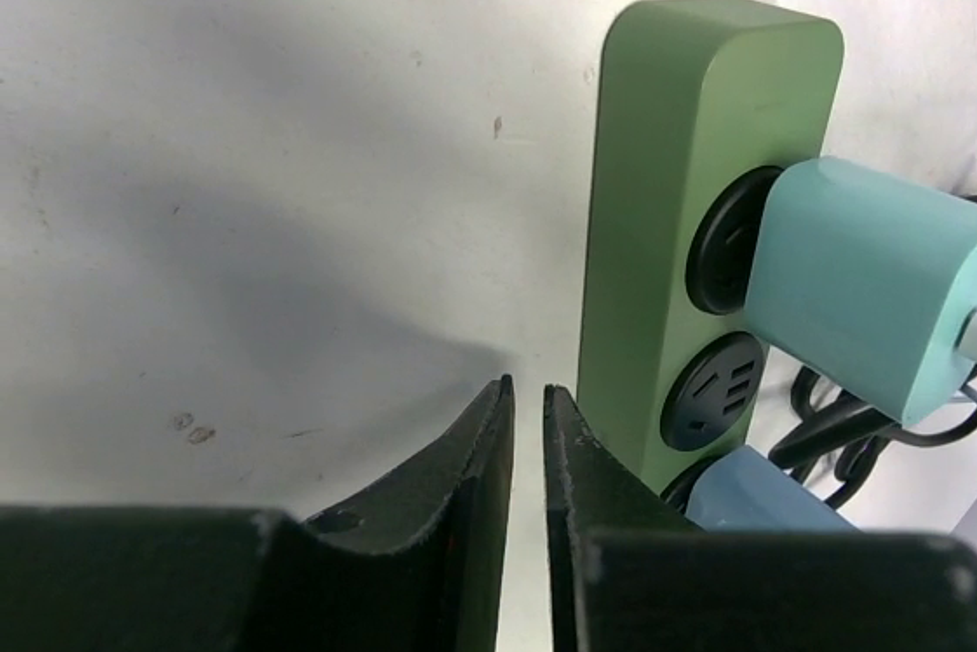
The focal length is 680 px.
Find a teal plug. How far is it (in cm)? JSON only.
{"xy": [876, 264], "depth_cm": 12.9}
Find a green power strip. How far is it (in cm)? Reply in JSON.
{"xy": [718, 86], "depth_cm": 13.0}
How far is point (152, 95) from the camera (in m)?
0.102
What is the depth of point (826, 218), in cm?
13.6
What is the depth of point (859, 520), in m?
0.430
